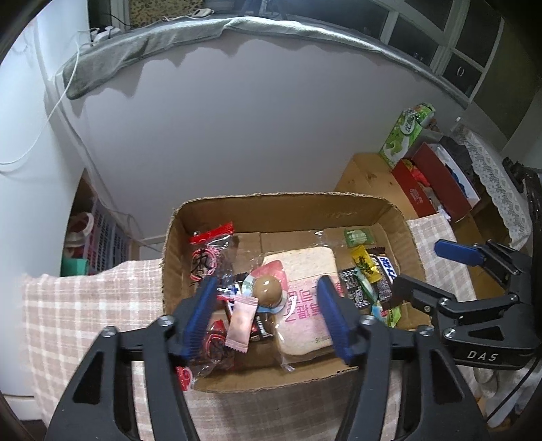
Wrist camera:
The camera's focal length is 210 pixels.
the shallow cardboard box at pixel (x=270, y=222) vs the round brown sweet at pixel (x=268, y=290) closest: round brown sweet
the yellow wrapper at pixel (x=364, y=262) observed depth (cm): 22
